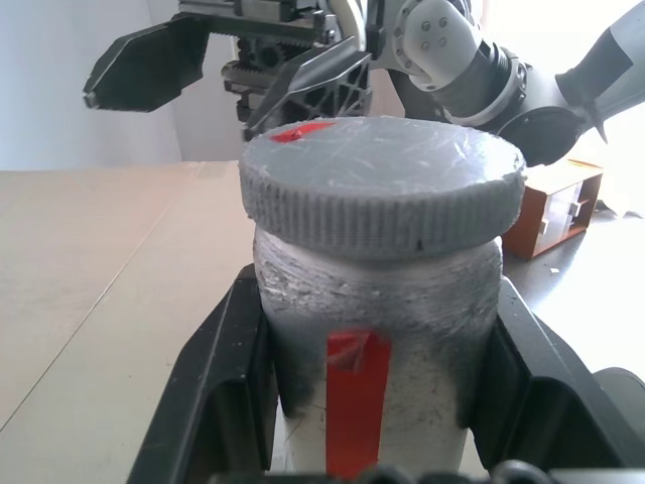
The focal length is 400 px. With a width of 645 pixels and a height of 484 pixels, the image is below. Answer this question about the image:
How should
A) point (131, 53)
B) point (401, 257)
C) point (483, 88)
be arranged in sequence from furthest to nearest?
1. point (483, 88)
2. point (131, 53)
3. point (401, 257)

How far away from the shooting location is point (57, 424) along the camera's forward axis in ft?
0.837

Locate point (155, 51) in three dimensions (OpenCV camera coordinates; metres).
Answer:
(-0.063, -0.073, 0.148)

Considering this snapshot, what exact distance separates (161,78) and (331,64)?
0.232ft

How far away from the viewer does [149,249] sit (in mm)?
441

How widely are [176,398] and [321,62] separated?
4.22 inches

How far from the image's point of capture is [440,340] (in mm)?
62

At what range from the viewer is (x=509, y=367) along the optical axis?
6.3 cm

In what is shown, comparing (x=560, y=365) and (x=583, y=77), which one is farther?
(x=583, y=77)

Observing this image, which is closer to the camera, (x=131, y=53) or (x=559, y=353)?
(x=559, y=353)

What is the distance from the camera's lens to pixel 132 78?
0.468ft

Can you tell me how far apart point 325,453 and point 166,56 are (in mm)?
151

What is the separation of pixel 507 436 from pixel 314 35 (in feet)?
0.424

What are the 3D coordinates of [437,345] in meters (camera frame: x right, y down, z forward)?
(0.018, 0.016, 0.062)

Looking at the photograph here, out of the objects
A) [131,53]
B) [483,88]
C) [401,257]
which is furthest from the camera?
[483,88]

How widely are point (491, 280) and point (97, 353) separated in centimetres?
32.9

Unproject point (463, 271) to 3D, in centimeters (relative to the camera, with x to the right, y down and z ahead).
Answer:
(2.1, 0.4, 5.9)

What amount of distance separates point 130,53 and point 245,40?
0.144 ft

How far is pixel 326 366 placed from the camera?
0.065 metres

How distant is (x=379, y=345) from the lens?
60 mm

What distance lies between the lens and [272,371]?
7.4 cm

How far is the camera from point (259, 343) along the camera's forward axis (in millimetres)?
66
